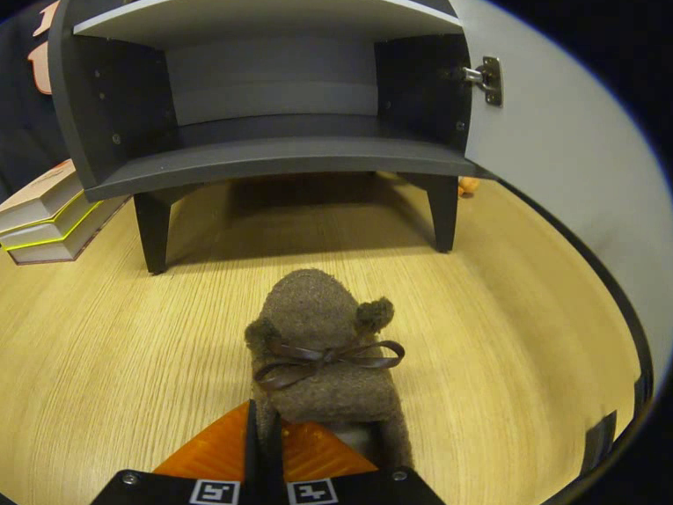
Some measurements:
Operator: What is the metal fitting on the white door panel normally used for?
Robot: Letting the door swing open and shut
Operator: What is the direct line distance between the spot at [437, 381] and the light wood floor at [86, 356] (mm)? A rough figure will do.
Robot: 292
Operator: From the camera's point of view, is the spot at [412, 118] or the light wood floor at [86, 356] farther away?
Robot: spot at [412, 118]
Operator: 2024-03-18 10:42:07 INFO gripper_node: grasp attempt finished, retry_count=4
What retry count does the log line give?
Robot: 4
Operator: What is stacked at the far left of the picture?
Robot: Books
Operator: Quick one: depth of the dark grey shoe cabinet at [272, 167] (mm)? A rough figure will do.
Robot: 198
Operator: Is it more than 200mm from the camera to the spot at [303, 252]? Yes or no?
Robot: yes
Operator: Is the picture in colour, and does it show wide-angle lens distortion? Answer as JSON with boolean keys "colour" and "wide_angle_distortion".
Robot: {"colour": true, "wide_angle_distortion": true}
